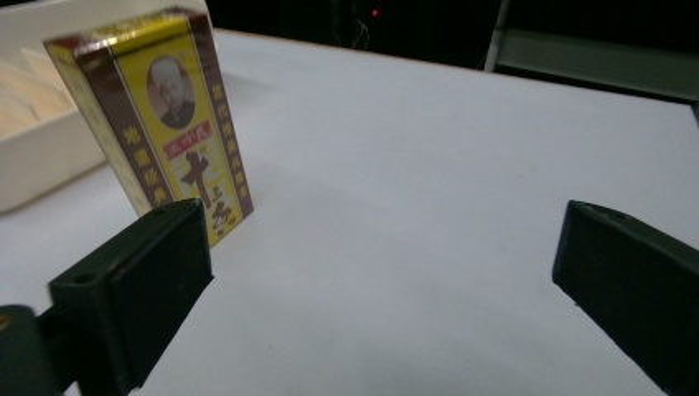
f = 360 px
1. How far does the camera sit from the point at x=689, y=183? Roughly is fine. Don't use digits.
twenty-five centimetres
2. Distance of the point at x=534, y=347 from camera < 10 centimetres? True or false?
false
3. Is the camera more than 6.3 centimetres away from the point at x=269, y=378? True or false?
true
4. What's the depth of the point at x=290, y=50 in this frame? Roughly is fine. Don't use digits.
forty-seven centimetres
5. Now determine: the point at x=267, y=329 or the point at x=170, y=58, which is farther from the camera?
the point at x=267, y=329
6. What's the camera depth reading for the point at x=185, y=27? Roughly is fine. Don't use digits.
fifteen centimetres
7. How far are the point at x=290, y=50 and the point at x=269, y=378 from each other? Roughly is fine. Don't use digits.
forty-two centimetres
